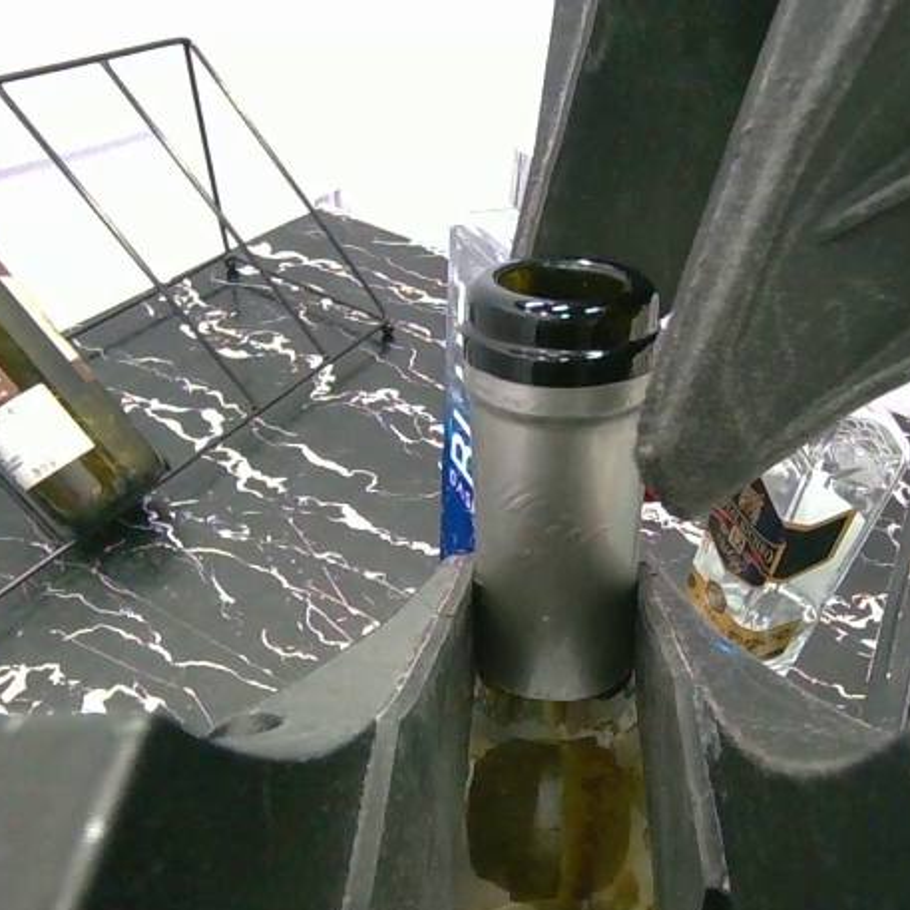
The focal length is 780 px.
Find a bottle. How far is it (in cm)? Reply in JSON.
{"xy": [26, 399], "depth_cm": 44.7}
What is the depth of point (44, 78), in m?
0.59
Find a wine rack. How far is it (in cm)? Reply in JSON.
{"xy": [375, 327], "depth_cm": 71.2}
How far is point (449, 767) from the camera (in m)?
0.12
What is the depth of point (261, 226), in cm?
84.9
